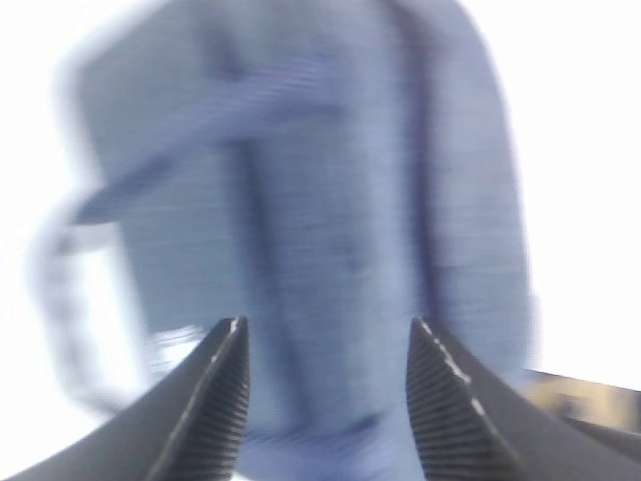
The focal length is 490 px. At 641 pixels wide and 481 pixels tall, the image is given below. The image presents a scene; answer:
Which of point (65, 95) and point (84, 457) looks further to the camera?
point (65, 95)

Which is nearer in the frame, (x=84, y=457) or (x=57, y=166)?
(x=84, y=457)

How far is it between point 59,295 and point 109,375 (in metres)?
0.058

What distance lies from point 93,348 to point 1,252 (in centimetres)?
7.5

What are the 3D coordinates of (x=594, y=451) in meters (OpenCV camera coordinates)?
(0.037, 0.031, 0.067)

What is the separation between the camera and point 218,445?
9.1 centimetres

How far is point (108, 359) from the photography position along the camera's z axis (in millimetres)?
296

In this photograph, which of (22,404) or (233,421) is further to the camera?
(22,404)

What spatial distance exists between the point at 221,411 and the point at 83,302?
0.743 feet

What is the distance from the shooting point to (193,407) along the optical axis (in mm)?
79

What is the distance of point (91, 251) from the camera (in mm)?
285

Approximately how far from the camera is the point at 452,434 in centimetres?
8.7

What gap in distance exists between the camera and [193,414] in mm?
77

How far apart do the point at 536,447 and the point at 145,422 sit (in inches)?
2.21

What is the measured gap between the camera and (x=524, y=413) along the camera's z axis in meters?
0.078

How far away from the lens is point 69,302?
281mm

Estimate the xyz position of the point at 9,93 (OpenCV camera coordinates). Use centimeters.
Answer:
(-16.0, -6.7, 25.6)
